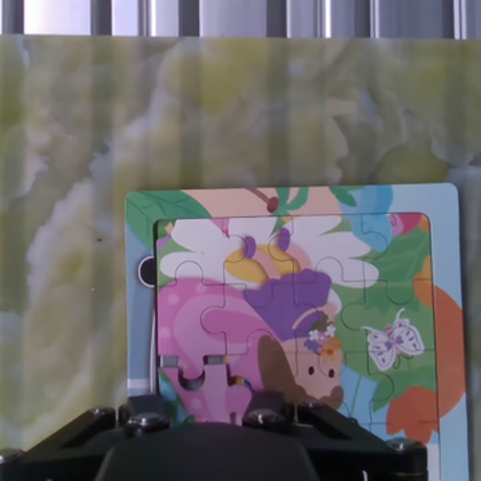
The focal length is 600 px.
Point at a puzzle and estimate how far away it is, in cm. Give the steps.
Location: (294, 286)
Endpoints: (130, 339), (461, 331)
Apparent size = √((461 - 130)² + (339 - 331)²) = 331 px
Actual size ≈ 14.5 cm
Depth = focal length · actual size / apparent size = 600 · 14.5 / 331 = 26.3 cm
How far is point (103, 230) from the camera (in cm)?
26.9
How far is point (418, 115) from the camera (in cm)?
27.2
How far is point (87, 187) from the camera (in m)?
0.27
